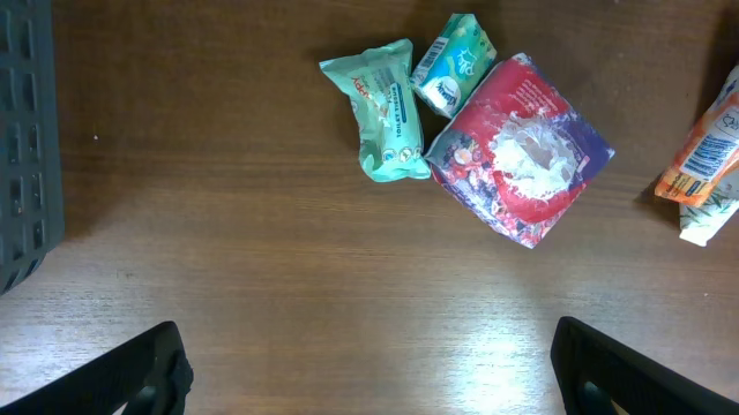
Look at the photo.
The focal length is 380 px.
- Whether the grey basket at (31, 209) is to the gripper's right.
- no
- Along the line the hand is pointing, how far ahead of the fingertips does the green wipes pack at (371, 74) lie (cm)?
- about 25.8 centimetres
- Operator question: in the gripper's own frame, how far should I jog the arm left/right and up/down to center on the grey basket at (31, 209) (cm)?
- 25.8 centimetres to the left, then 5.3 centimetres down
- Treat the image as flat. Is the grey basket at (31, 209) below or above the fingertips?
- above
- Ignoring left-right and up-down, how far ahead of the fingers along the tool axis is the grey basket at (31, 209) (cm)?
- about 18.3 centimetres
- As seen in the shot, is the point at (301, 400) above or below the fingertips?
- below
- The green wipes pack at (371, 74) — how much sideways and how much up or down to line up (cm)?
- 0.1 centimetres to the right, then 3.6 centimetres up
